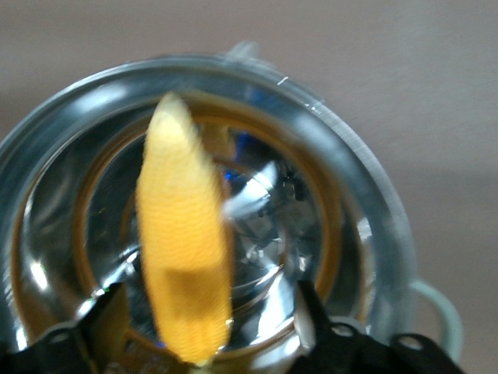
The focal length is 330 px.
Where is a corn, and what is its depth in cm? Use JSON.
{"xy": [187, 273], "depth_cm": 18.7}
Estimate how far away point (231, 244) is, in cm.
23.3
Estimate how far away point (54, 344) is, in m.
0.103
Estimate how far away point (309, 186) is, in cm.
21.1
